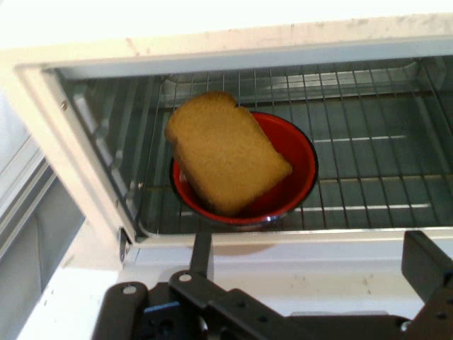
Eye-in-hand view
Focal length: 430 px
(1) Measured side to side, is the bread larger than 4 inches? Return a boolean.
Solution: True
(2) dist the red bowl located at (288, 139) to the bread located at (228, 161)? Report lengths in inches.
Solution: 2.9 inches
(3) Tell me how far into the scene the red bowl sits, measured from the camera. Report lengths in inches.
Solution: Somewhere near 18.8 inches.
